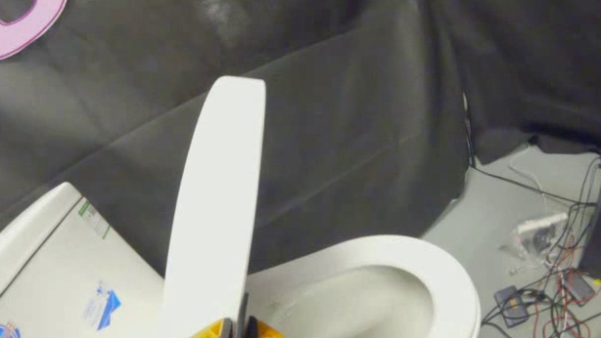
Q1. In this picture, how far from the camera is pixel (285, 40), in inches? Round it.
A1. Its depth is about 26 in.

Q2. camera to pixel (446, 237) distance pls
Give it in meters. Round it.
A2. Roughly 0.87 m.

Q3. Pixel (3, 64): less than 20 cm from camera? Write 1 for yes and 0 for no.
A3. 0

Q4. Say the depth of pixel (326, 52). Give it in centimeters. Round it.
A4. Roughly 72 cm from the viewpoint.

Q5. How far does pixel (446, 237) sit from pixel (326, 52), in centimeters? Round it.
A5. They're about 67 cm apart.

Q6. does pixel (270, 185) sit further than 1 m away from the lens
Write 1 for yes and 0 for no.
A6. 0

